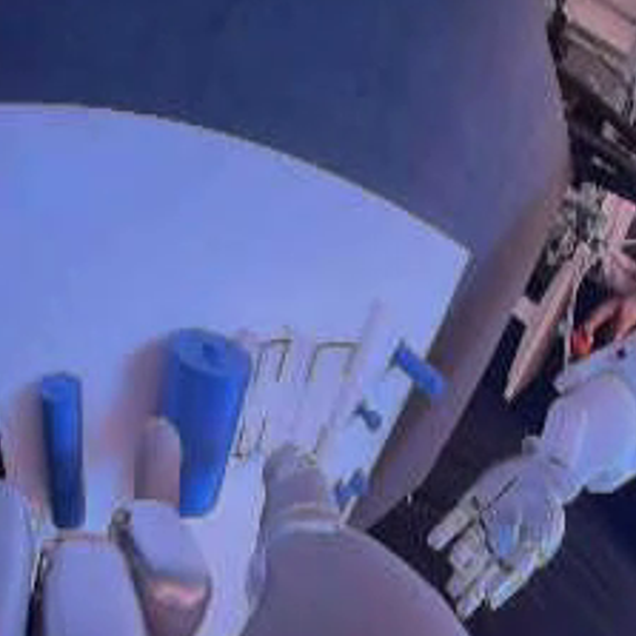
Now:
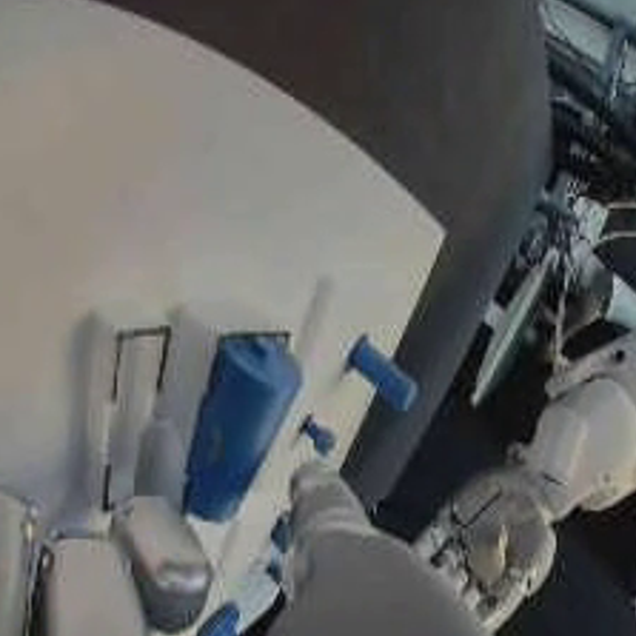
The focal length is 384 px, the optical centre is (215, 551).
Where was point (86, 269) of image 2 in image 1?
[243, 299]
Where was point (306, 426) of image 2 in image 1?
[361, 410]
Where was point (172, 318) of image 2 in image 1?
[284, 330]
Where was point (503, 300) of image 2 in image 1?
[535, 295]
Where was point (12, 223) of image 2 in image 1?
[211, 270]
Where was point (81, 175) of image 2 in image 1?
[247, 244]
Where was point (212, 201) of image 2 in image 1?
[312, 256]
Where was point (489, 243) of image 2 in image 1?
[511, 254]
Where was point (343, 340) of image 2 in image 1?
[389, 342]
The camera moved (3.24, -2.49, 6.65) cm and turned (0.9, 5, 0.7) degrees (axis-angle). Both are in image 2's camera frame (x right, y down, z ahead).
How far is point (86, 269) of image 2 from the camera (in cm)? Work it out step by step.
In image 1: (243, 299)
Lens distortion: too large to triangulate
Depth ~ 8.9 cm
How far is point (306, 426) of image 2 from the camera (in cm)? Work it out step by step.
In image 1: (361, 410)
Lens distortion: too large to triangulate
Depth ~ 22.2 cm
